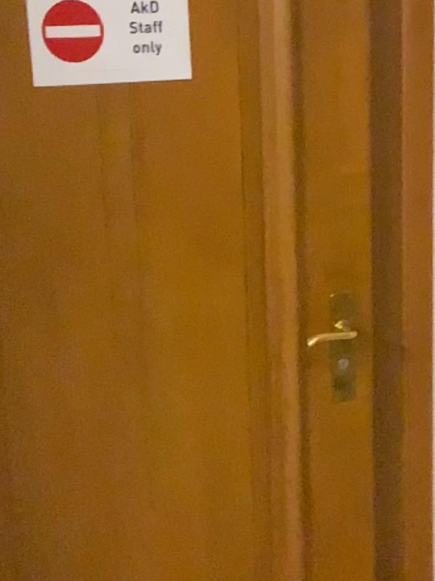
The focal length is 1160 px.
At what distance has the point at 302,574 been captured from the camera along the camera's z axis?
250cm

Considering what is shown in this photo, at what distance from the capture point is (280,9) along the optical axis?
2.23m

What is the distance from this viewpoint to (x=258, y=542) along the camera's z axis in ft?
8.10

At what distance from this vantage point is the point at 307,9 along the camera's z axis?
7.41ft

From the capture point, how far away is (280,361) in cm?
238

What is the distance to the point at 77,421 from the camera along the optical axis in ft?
7.50

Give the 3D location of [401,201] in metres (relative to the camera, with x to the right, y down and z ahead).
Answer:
(0.39, -0.19, 2.41)

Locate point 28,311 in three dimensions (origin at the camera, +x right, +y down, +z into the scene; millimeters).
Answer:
(-357, 40, 2212)

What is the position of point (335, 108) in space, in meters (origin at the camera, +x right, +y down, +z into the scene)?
(0.24, -0.37, 2.34)

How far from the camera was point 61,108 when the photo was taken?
7.05 feet

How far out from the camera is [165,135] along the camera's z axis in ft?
7.30

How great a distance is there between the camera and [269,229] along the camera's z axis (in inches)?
91.2
